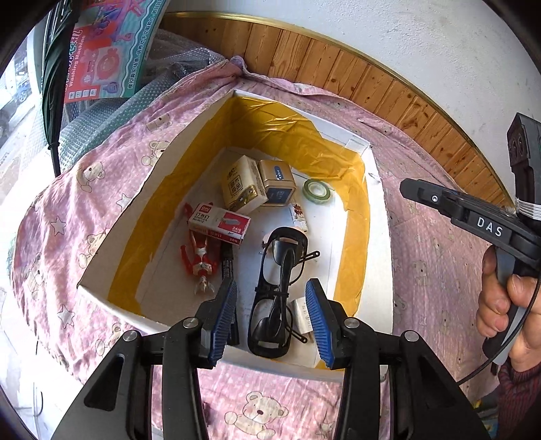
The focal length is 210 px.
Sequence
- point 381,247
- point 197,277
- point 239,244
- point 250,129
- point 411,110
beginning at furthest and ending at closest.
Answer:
point 411,110, point 250,129, point 239,244, point 197,277, point 381,247

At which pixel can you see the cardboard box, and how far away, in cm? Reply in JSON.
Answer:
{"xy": [377, 237], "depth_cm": 19.2}

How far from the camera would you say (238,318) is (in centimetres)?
22.1

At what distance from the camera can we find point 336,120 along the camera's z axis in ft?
1.684

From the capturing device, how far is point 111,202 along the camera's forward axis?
237 mm

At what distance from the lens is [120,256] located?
5.45 inches

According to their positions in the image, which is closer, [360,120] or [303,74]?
[303,74]

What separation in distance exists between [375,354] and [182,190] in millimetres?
251

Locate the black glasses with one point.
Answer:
(279, 288)

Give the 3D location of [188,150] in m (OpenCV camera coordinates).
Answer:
(-0.094, -0.090, 0.212)

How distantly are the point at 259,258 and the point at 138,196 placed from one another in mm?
167

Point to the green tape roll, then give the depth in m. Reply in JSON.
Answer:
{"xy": [317, 190], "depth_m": 0.352}

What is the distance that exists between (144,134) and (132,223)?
286 mm

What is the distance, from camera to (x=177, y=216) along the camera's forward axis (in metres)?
0.246

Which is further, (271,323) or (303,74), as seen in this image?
(303,74)

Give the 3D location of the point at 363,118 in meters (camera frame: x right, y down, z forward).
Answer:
(0.306, -0.364, 0.560)

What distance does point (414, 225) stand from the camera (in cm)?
39.9

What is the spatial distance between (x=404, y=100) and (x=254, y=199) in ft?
2.057

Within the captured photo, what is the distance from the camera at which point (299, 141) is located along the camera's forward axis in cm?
30.6

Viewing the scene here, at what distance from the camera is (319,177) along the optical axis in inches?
13.91
